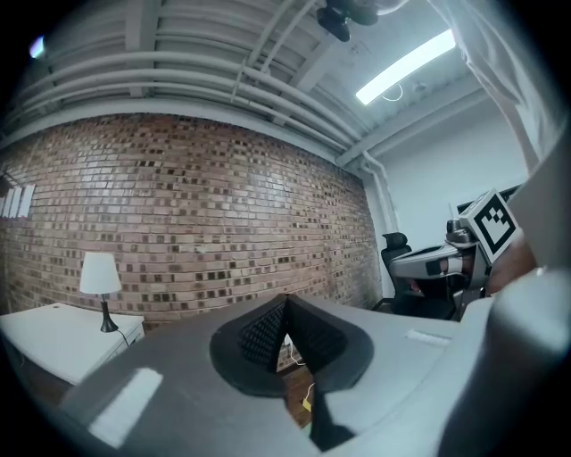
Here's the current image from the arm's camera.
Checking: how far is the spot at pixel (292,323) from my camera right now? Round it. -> 0.1m
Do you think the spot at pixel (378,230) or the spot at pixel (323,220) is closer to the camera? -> the spot at pixel (323,220)
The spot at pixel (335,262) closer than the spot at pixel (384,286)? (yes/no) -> yes
